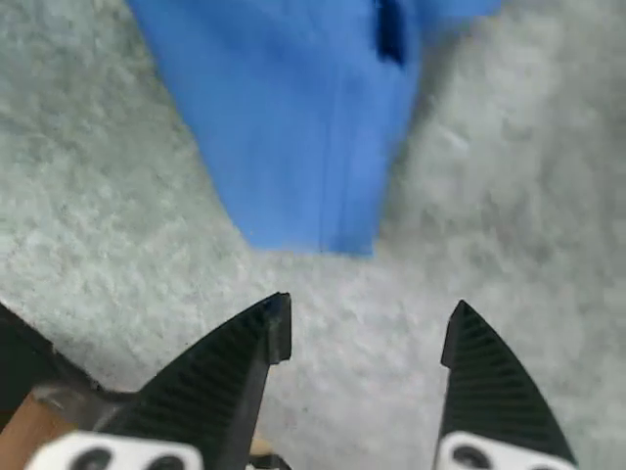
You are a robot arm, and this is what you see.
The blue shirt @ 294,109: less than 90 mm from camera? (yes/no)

No.

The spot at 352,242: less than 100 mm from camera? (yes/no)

No.

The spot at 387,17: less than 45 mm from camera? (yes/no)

No.

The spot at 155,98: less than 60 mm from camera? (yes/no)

No.

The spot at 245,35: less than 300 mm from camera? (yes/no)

Yes.

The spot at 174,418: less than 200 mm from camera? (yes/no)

Yes.

